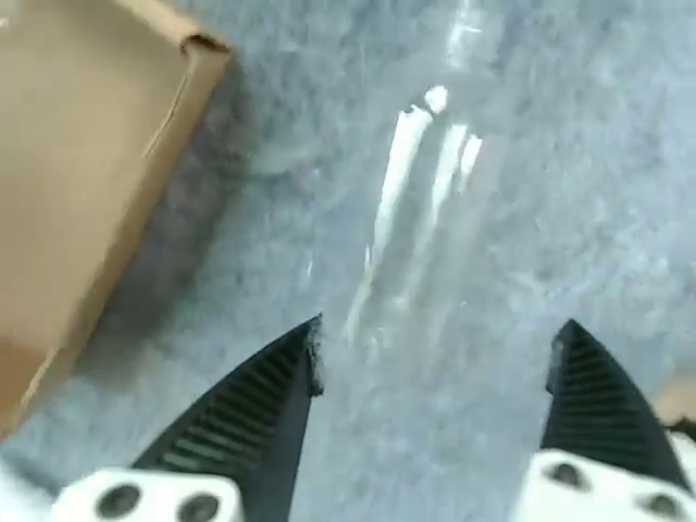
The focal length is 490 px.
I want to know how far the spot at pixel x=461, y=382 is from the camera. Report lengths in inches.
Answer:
About 8 inches.
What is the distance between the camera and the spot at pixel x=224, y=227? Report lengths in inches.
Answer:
About 7 inches.
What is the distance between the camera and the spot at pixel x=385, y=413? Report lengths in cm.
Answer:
About 20 centimetres.
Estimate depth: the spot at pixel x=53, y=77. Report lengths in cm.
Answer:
About 16 centimetres.
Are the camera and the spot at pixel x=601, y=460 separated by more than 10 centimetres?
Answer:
No.
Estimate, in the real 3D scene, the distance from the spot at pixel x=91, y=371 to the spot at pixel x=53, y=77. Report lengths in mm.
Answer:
About 111 millimetres.
